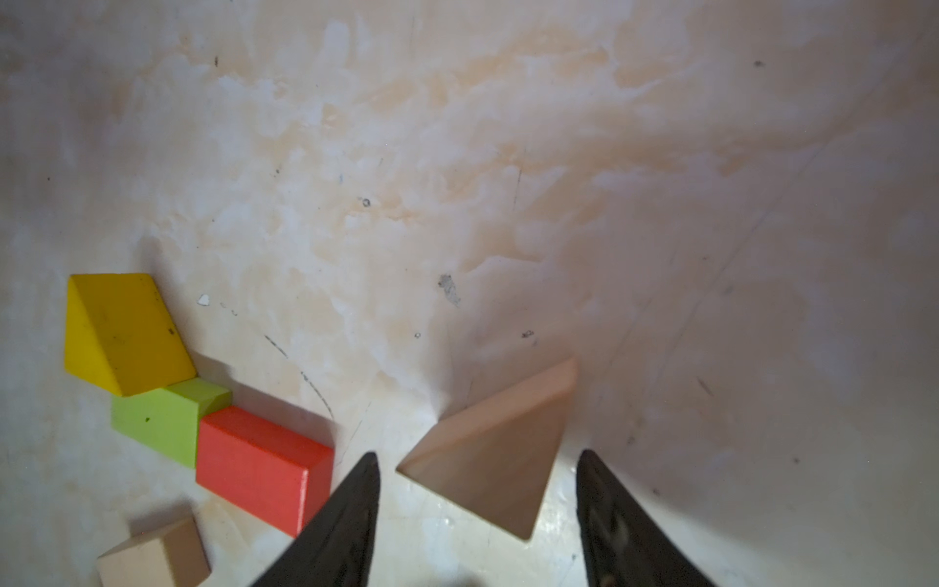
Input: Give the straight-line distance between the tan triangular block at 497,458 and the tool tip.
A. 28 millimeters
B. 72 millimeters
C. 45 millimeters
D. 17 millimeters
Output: D
